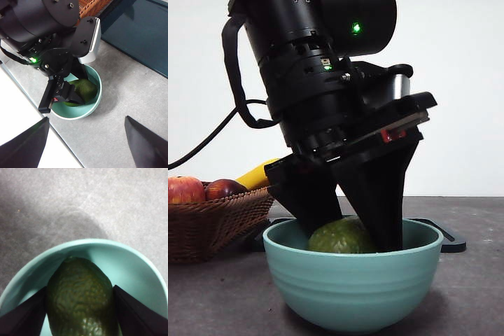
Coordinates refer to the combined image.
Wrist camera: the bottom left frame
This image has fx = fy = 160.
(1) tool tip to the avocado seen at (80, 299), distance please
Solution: 35 millimetres.
